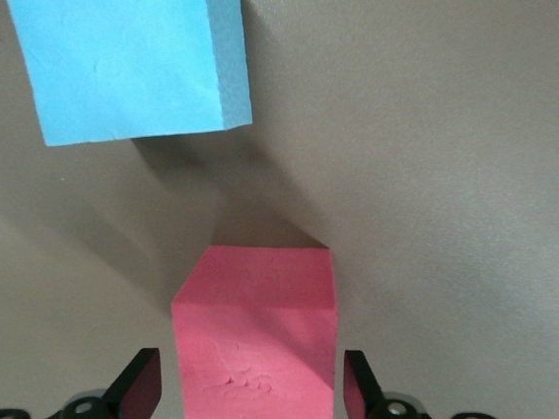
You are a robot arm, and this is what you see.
The gripper-frame move from the fingertips to the light blue block near (126, 65) is 35 mm left, 117 mm up and 38 mm back.
To be in line with the pink block near (255, 310), the fingertips should slide 3 mm right.
